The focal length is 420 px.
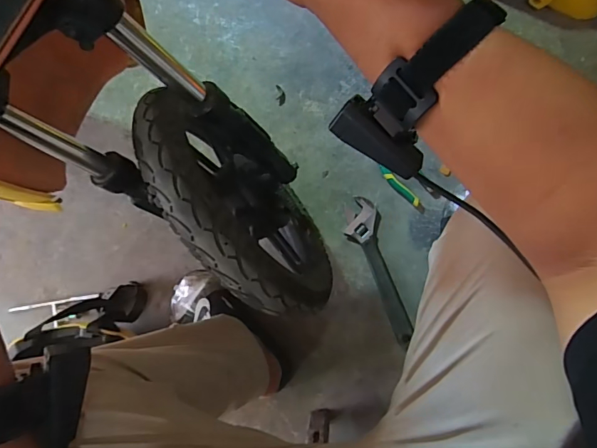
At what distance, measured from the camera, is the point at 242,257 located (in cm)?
47.5

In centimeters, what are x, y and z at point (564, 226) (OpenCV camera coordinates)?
(14.5, 0.1, 21.5)

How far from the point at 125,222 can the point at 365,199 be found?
495 millimetres

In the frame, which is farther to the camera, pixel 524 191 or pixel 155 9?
pixel 155 9

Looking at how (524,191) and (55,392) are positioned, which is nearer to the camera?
(524,191)

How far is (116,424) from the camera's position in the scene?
40.4 centimetres

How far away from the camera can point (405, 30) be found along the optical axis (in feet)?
0.75

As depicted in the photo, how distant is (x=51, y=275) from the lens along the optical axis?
36.18 inches

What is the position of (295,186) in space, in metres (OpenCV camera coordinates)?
(-0.002, -0.079, 0.856)

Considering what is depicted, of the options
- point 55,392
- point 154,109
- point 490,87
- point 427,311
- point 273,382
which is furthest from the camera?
point 273,382

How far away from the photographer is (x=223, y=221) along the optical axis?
470 millimetres

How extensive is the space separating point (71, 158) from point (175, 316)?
435mm

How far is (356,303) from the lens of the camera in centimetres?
83.2

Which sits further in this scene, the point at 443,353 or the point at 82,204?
the point at 82,204

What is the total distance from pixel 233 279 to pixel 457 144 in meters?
0.31

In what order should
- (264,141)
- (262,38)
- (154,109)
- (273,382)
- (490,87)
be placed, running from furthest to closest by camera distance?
1. (262,38)
2. (273,382)
3. (264,141)
4. (154,109)
5. (490,87)

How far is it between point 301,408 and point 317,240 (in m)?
0.33

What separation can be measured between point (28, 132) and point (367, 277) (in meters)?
0.59

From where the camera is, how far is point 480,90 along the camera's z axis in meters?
0.22

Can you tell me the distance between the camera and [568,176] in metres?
0.20

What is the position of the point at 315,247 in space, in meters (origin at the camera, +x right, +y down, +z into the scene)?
(0.036, 0.040, 0.760)

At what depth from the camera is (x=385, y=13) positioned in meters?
0.23

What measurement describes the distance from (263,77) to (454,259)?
2.179ft
